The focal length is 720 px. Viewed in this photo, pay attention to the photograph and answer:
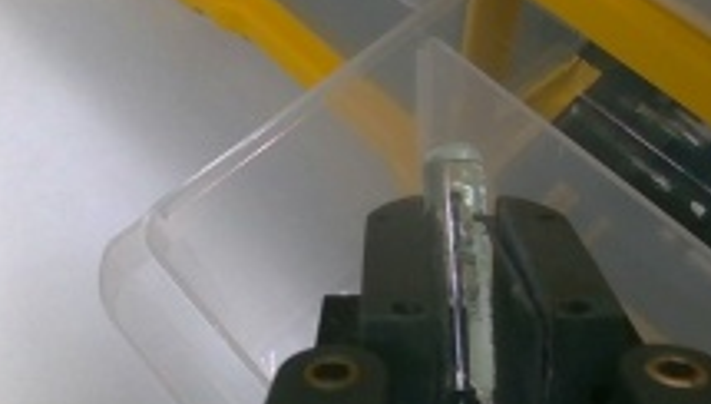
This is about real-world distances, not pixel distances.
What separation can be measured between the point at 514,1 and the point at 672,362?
107 millimetres

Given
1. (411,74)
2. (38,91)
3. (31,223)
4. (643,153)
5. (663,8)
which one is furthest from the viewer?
(38,91)

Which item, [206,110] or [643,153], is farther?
[206,110]

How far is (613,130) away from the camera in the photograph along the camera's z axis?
220 mm

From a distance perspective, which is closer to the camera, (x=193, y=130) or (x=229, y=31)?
(x=193, y=130)

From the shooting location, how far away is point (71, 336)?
0.22m

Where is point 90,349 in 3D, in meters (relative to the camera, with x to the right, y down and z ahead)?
(-0.080, 0.045, 0.220)

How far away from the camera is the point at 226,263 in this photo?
0.23 metres

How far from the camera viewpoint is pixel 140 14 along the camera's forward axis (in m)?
0.29

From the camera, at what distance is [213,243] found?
0.773 ft

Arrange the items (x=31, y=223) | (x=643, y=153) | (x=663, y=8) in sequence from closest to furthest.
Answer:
(x=663, y=8)
(x=643, y=153)
(x=31, y=223)

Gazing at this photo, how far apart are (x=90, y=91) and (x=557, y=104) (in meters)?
0.17

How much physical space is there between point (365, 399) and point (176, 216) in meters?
0.07

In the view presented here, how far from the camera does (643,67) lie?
12.4 centimetres

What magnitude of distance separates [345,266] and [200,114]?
8.2cm

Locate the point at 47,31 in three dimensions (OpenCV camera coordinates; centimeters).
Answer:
(-11.9, -6.6, 28.7)

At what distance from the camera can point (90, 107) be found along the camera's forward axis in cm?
26.7

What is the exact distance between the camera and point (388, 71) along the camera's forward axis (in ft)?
0.47

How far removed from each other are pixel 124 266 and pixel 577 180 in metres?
0.08

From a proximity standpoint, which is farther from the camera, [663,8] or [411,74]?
[411,74]

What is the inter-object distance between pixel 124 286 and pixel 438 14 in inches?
3.14

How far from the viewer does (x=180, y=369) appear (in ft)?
0.70

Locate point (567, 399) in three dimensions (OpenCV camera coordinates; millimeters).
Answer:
(23, 21, 76)
